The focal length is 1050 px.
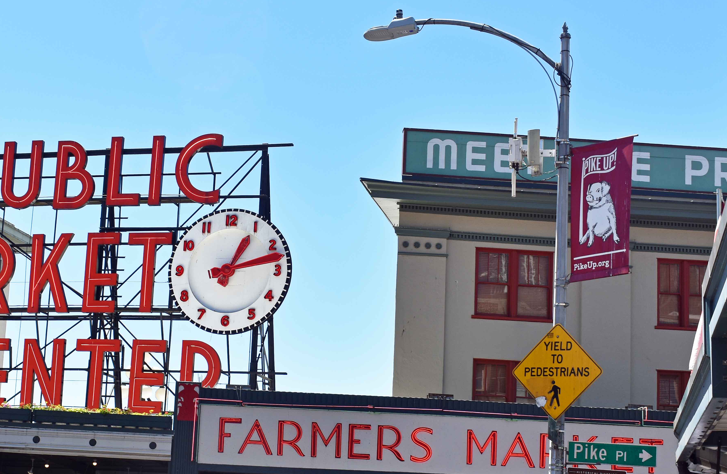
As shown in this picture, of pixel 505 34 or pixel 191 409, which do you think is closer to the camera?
pixel 505 34

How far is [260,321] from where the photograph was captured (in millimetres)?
30232

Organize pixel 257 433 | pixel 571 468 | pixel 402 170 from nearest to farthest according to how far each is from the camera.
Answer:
pixel 571 468 < pixel 257 433 < pixel 402 170

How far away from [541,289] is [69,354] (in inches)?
530

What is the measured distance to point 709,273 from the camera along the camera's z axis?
8.17m

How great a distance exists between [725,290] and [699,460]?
7.15 meters

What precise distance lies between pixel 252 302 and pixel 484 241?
7009 millimetres

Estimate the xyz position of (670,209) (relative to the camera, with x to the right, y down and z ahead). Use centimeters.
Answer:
(831, -74, 2872)

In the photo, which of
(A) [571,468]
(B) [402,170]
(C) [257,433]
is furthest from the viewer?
(B) [402,170]

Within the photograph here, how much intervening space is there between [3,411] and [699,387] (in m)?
19.5

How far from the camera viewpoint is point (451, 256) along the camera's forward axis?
2872 centimetres

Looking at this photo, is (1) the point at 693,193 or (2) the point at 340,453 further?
(1) the point at 693,193

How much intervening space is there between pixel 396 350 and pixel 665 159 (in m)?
9.23

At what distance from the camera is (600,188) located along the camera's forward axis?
1402 cm

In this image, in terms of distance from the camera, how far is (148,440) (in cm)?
2480

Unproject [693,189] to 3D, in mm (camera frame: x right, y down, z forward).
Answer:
(9104, -1315, 29263)

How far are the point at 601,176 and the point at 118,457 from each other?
15.5 meters

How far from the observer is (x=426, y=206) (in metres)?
28.7

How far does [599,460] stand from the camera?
1405 cm

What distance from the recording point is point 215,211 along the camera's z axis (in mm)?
31574

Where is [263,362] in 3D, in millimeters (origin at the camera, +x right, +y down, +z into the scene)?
(-2868, 3607, 29952)

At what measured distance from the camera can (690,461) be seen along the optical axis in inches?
546

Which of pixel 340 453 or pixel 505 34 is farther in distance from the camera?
pixel 340 453
